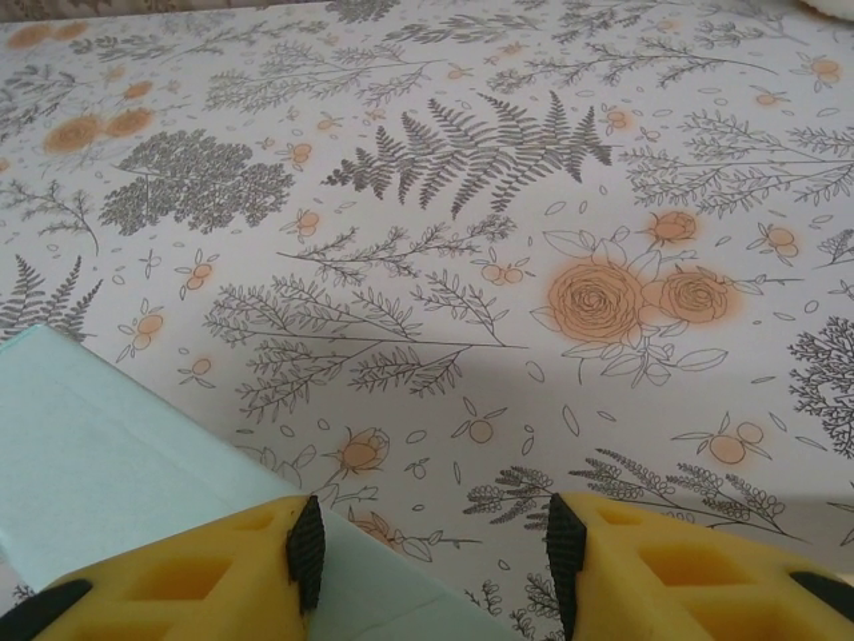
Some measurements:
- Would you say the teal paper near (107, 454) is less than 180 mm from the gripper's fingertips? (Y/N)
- Y
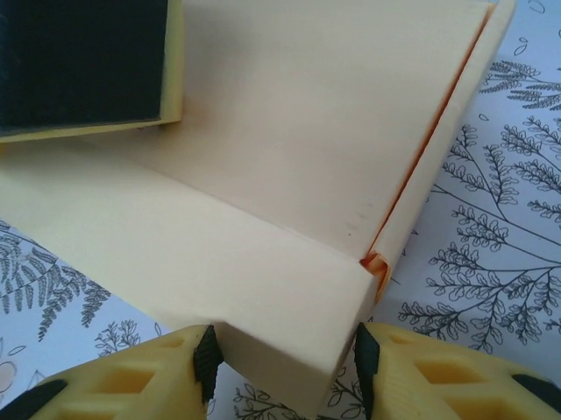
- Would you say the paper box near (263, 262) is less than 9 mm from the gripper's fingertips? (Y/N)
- N
